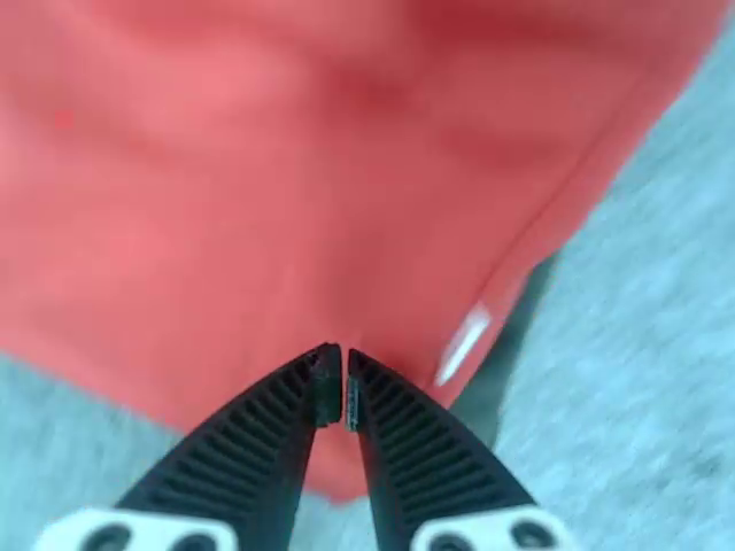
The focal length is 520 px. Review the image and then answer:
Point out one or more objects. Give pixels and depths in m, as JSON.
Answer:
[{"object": "folded red cotton shirt", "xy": [287, 173], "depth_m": 0.148}]

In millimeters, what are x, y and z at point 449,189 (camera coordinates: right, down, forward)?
(20, -25, 148)

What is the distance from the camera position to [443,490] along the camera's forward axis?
0.086 meters

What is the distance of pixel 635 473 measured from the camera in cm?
20.2

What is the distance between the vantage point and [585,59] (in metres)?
0.137

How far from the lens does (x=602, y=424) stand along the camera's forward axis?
0.193m

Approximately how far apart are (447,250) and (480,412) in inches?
2.86

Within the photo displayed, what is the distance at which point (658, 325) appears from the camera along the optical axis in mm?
176

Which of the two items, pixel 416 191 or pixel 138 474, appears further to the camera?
pixel 138 474

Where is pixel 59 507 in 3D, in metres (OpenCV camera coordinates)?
(-0.135, 0.098, 0.218)

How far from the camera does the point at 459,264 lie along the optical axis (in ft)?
0.501

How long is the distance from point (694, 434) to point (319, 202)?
6.37 inches

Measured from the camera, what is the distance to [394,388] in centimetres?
11.5

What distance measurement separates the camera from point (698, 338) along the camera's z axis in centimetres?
17.7

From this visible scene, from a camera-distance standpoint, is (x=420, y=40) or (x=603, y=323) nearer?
(x=420, y=40)

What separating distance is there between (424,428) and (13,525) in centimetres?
22.3

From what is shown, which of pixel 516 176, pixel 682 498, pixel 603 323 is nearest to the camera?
pixel 516 176
